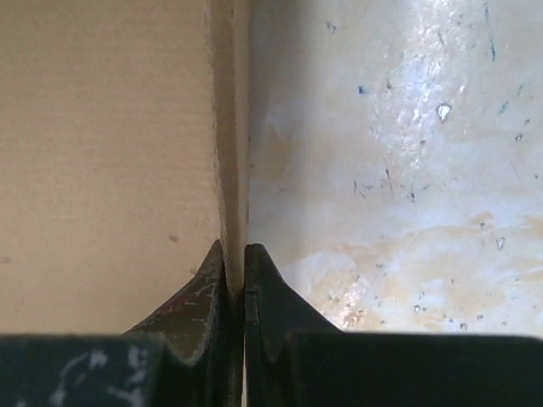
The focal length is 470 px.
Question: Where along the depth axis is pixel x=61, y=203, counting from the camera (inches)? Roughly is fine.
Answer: Approximately 7 inches

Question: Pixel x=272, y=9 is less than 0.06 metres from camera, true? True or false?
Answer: False

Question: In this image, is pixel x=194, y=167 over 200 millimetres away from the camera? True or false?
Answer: False

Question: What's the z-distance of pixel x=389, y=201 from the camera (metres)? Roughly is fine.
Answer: Approximately 0.17 metres

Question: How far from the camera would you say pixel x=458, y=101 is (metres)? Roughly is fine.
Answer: Approximately 0.15 metres

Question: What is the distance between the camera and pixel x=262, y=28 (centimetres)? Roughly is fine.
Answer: Approximately 14 centimetres

